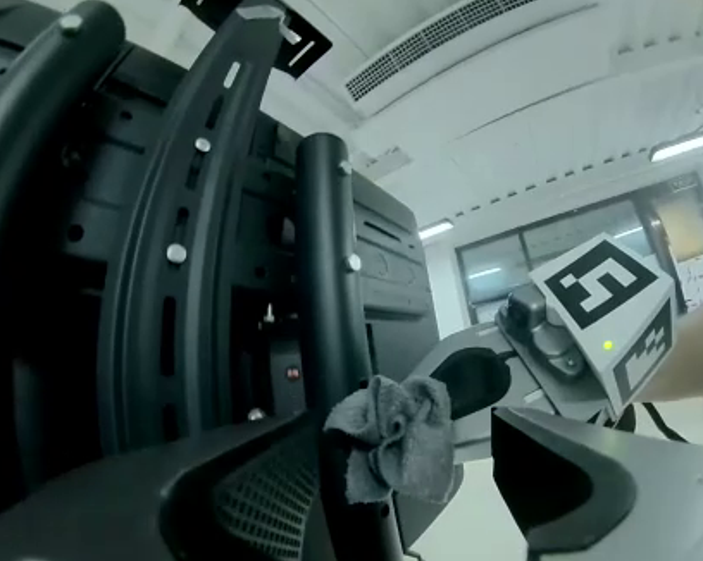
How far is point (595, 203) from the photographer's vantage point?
246.1 centimetres

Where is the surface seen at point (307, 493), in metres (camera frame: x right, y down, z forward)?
(-0.019, 0.077, 0.081)

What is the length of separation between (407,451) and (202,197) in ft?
0.67

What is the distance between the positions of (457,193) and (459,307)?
1.55 metres

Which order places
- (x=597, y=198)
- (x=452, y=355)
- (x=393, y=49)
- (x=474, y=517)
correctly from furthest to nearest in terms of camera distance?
(x=597, y=198), (x=474, y=517), (x=393, y=49), (x=452, y=355)

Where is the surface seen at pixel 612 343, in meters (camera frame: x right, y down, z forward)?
(0.118, 0.030, 0.081)

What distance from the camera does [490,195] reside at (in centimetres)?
287.6

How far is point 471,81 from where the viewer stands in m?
1.12

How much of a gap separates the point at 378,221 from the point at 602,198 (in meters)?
3.72

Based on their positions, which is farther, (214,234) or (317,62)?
(317,62)

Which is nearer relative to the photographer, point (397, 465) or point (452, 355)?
point (397, 465)

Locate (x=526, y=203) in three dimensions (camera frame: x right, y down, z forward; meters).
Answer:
(2.241, -1.039, 2.843)

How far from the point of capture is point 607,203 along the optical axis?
2.35 m

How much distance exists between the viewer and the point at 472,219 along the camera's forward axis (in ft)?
10.91

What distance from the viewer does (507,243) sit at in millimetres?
3262

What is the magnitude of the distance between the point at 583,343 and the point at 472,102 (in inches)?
67.22

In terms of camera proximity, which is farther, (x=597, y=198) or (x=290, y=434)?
(x=597, y=198)

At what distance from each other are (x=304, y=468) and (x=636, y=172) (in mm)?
4079

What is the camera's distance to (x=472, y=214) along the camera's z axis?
3.27 meters

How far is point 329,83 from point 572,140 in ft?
7.56

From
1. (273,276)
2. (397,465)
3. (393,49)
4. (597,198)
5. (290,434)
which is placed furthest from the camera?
(597,198)

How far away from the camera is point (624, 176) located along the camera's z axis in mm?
1981

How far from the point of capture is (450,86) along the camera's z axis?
3.842 ft
